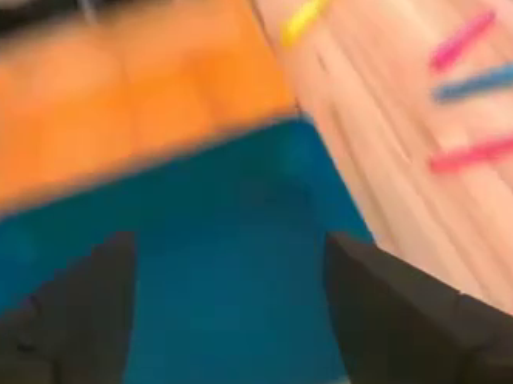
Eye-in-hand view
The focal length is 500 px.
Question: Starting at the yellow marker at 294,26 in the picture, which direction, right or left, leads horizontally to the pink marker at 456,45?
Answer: Right.

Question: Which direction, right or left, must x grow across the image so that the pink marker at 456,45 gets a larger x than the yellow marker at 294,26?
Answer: Right.

